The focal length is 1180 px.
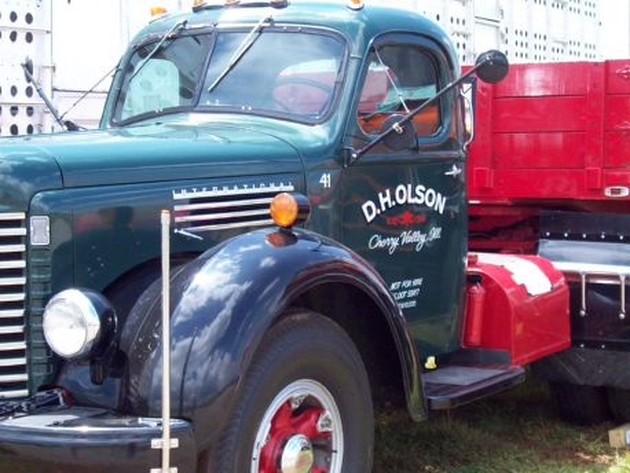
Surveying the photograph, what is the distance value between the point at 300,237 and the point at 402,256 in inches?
45.4

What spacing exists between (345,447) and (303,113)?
1.43 metres

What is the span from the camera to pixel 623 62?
6.30 meters

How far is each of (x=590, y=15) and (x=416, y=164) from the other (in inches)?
307

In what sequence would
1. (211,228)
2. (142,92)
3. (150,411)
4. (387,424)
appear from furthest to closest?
(387,424)
(142,92)
(211,228)
(150,411)

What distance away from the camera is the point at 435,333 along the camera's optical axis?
541 cm

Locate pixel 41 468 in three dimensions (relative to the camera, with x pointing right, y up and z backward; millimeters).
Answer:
(-788, -669, -3376)

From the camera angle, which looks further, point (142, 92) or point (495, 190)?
point (495, 190)

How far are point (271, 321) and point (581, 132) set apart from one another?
3.13 metres

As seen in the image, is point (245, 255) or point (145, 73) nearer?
point (245, 255)

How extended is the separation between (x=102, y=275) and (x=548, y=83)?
11.0 feet

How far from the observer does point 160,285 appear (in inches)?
153

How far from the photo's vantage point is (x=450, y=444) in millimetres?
6013

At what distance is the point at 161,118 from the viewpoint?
5048mm

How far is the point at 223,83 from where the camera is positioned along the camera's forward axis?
503 cm

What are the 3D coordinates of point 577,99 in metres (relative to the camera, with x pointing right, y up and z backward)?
(1.41, 0.73, -6.39)

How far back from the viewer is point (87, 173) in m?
3.93

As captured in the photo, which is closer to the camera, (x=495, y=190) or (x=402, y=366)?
(x=402, y=366)

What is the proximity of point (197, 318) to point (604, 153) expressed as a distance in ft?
11.0

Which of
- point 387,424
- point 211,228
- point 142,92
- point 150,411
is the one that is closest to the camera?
point 150,411

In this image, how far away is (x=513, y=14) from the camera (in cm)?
1096

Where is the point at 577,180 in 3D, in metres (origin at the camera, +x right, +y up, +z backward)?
(1.40, 0.30, -6.37)

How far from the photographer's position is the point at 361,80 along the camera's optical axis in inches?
196
